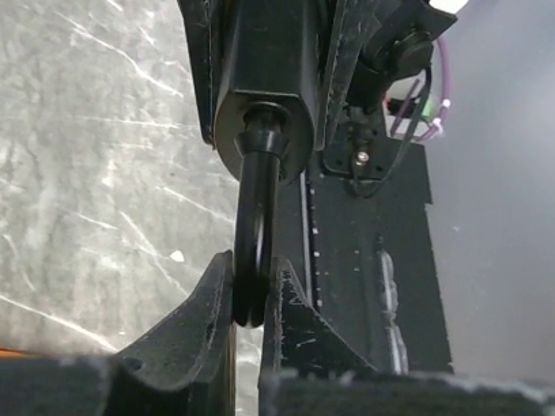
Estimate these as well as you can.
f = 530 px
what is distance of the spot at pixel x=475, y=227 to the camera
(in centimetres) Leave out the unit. 50.6
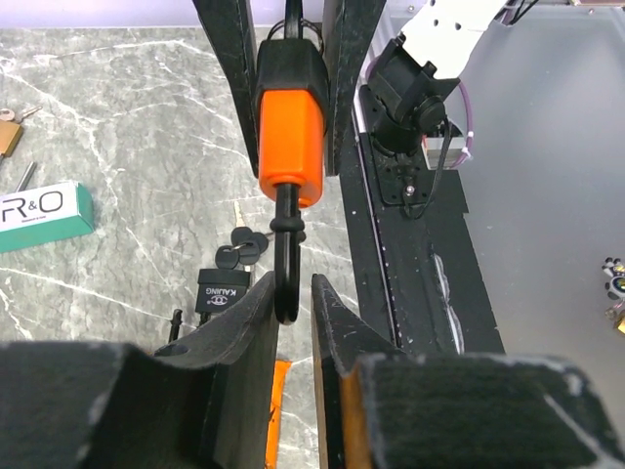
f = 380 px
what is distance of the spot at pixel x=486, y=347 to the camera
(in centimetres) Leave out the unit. 42.4
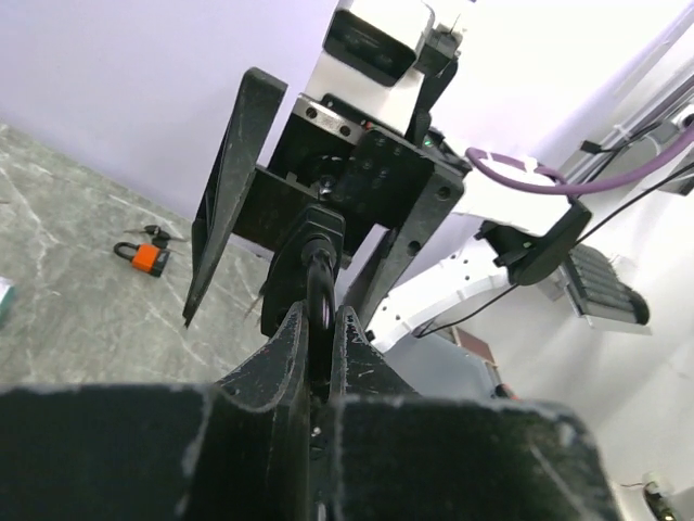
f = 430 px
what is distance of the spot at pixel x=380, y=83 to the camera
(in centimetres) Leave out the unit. 22.6
